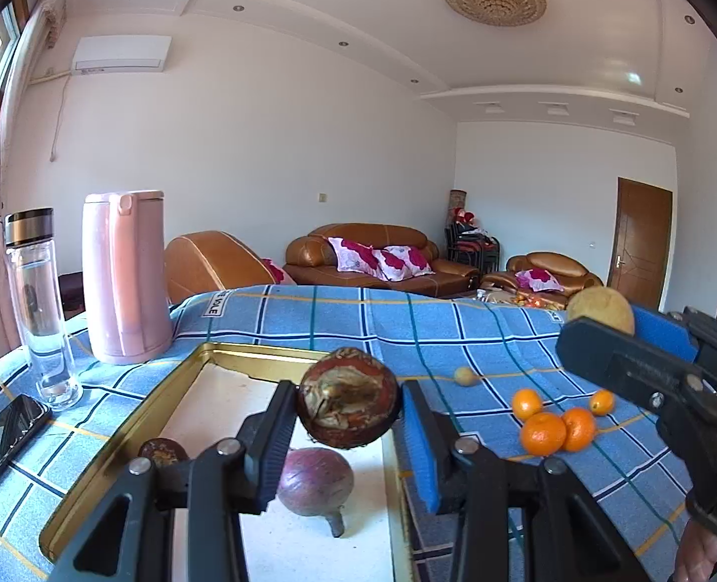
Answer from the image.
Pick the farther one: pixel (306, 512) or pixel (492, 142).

pixel (492, 142)

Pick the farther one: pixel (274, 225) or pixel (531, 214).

pixel (531, 214)

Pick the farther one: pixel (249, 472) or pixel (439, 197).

pixel (439, 197)

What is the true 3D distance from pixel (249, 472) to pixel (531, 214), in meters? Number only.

4.53

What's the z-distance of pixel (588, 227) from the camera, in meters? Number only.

3.17

